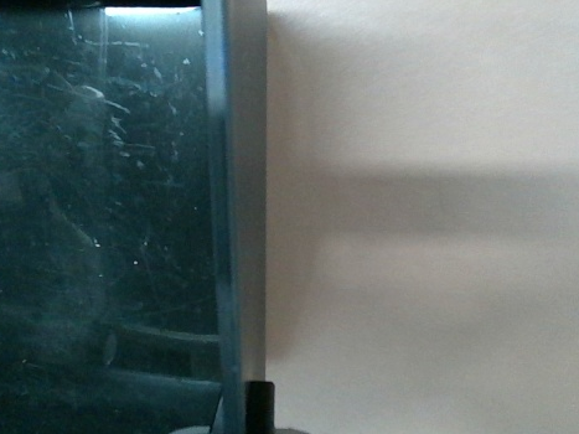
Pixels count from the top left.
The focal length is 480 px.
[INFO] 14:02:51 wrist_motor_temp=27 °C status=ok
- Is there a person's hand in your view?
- No, there isn't.
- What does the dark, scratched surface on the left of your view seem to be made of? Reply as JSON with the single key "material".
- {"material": "glossy plastic or glass"}
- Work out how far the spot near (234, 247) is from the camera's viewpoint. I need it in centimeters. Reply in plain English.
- Looking through the camera, the spot near (234, 247) is about 9.4 cm away.
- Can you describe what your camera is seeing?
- A dark, shiny, scratched surface with a grey-blue edge fills the left side, next to a plain pale surface with soft shadows on the right, and a small black piece shows at the bottom.
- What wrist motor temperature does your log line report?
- 27 °C
